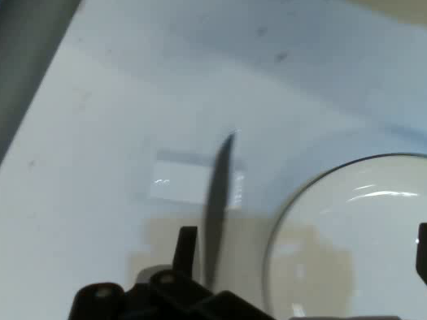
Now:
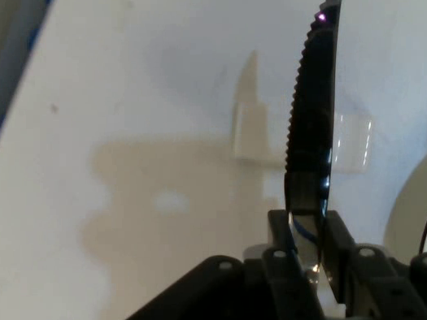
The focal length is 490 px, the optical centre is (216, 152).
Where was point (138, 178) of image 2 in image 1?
[86, 212]
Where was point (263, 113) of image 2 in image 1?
[175, 165]
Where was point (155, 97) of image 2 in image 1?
[101, 153]
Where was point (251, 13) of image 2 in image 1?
[170, 95]
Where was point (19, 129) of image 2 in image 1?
[5, 175]
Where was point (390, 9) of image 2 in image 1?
[264, 93]
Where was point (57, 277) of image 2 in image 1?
[24, 286]
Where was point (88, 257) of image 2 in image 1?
[47, 272]
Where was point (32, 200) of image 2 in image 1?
[11, 227]
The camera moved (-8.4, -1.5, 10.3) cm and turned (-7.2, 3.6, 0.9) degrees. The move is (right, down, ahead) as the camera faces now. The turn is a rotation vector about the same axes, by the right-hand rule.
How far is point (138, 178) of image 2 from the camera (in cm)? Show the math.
Match in image 1: (86, 212)
Lens distortion: small
Without the rotation = (86, 212) rotated by (7.2, -3.6, -0.9) degrees = (54, 153)
Parallax in x = 54 - 138 = -84 px
Pixels from centre = 54 - 216 = -162 px
Depth = (focal length * move right - pixels from centre * move ahead) / parallax = (490 * (-8.4) - (-162) * 10.3) / (-84) = (-4116 - (-1668.6)) / (-84) = -2447.4 / (-84) = 29.1 cm
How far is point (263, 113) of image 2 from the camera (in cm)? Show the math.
Match in image 1: (175, 165)
Lens distortion: small
Without the rotation = (175, 165) rotated by (7.2, -3.6, -0.9) degrees = (143, 104)
Parallax in x = 143 - 263 = -120 px
Pixels from centre = 143 - 216 = -73 px
Depth = (focal length * move right - pixels from centre * move ahead) / parallax = (490 * (-8.4) - (-73) * 10.3) / (-120) = (-4116 - (-751.9)) / (-120) = -3364.1 / (-120) = 28.0 cm
